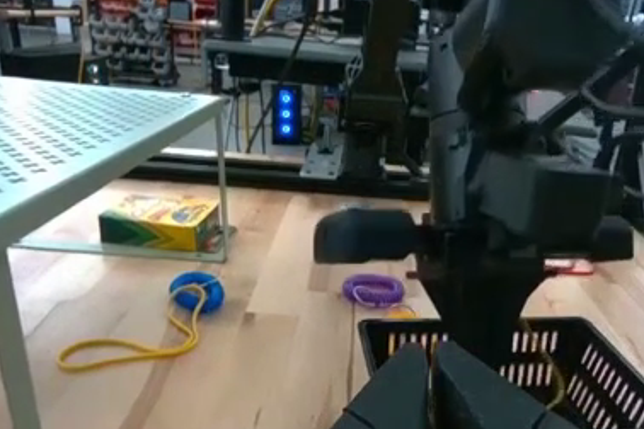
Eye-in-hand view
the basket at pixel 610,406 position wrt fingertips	13 centimetres to the right, 14 centimetres down, 18 centimetres forward
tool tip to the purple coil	39 centimetres
